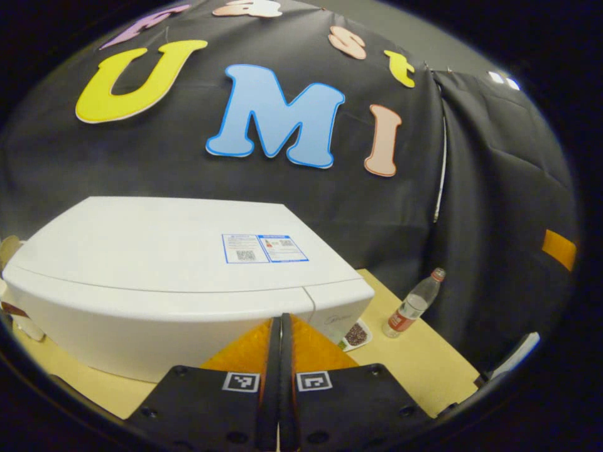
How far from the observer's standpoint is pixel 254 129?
438 mm

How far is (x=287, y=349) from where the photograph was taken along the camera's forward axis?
91mm

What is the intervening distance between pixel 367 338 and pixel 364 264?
0.383m

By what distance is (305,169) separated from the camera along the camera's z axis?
539 millimetres

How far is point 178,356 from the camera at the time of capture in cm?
12.5

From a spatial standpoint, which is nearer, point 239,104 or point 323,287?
point 323,287

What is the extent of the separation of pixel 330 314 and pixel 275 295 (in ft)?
0.198

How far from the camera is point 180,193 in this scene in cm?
41.2

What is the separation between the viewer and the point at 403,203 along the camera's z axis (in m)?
0.730

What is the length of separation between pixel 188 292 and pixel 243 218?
18.2 cm

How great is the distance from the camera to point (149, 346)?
0.351ft

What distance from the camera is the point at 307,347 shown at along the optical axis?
9.6cm

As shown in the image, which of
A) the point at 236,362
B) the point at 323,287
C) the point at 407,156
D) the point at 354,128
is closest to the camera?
the point at 236,362

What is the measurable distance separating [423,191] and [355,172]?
39.2 cm

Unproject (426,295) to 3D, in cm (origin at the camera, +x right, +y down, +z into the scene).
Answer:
(29.0, 17.4, 36.6)

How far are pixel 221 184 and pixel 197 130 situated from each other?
0.544 feet

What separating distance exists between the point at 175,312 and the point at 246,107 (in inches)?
19.77

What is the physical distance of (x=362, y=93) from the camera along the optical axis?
51.1 centimetres

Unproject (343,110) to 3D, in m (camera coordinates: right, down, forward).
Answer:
(0.139, -0.397, 0.512)

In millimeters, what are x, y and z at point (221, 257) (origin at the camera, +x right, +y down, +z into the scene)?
(-80, 36, 189)

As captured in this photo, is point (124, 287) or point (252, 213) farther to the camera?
point (252, 213)

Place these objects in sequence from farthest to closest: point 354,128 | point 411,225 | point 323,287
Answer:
point 411,225 > point 354,128 > point 323,287

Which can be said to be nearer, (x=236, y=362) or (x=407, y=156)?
(x=236, y=362)
